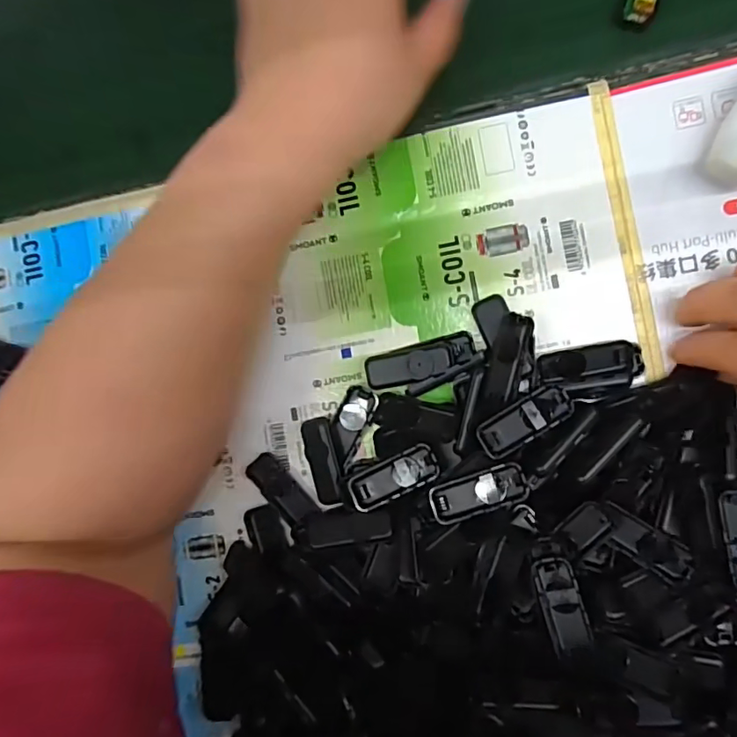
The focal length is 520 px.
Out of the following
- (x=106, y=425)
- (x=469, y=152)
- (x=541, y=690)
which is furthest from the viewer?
(x=469, y=152)

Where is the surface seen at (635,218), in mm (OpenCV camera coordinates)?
(136, -76, 252)

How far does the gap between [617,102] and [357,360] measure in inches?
7.44

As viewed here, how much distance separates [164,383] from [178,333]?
0.071ft

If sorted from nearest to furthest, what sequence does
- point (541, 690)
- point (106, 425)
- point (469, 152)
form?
point (106, 425) → point (541, 690) → point (469, 152)

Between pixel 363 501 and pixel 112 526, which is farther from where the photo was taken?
pixel 363 501

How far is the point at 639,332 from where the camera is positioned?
9.89 inches

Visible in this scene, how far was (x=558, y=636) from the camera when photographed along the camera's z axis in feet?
0.747

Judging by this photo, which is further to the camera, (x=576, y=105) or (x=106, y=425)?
(x=576, y=105)

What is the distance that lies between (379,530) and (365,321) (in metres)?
0.109

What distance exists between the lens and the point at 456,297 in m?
0.272

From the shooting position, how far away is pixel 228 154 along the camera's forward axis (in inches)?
8.46

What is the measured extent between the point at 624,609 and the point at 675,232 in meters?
0.182

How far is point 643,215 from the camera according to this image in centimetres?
25.1

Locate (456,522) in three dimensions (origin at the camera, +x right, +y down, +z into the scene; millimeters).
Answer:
(44, 75, 252)

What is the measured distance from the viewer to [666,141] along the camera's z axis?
248 mm

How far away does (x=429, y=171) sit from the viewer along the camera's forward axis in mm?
275

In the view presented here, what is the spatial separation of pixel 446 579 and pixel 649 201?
0.696ft

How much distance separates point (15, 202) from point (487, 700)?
44.3 cm

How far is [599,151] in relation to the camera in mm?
256

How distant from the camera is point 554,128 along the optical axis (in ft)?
0.854

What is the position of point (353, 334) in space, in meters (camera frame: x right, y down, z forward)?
(-0.007, -0.018, 0.286)

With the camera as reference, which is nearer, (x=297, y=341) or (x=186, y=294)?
(x=186, y=294)
